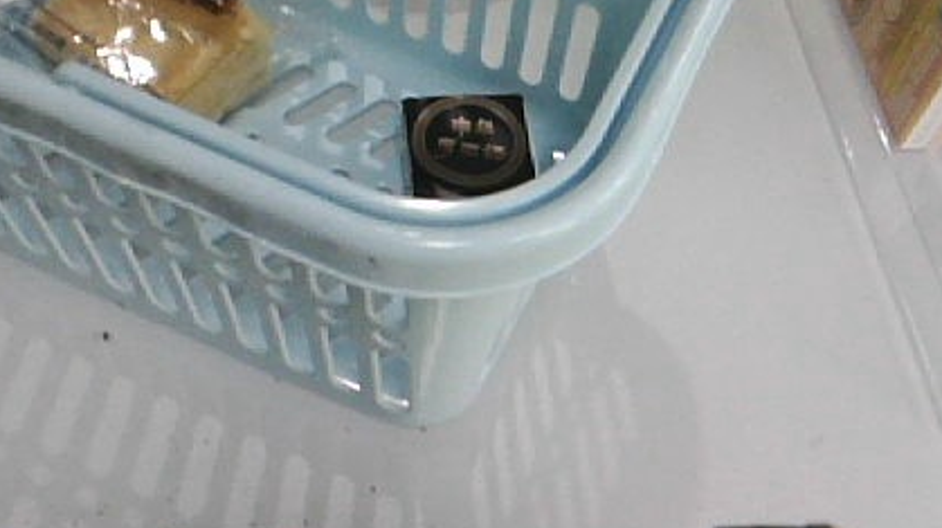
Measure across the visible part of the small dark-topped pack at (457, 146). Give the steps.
Actual size ≈ 5.1 cm
Opposite edges: (409, 151), (527, 139)
Apparent size = √((527 − 409)² + (151 − 139)²) = 119 px
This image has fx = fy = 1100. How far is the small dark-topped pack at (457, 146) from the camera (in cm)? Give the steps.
Distance = focal length × actual size / apparent size = 1100 × 5.1 / 119 = 47.1 cm
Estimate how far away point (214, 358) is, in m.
0.444
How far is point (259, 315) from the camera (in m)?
0.385
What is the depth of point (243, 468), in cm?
42.4
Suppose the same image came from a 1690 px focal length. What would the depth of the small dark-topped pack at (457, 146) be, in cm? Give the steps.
Distance = focal length × actual size / apparent size = 1690 × 5.1 / 119 = 72.4 cm
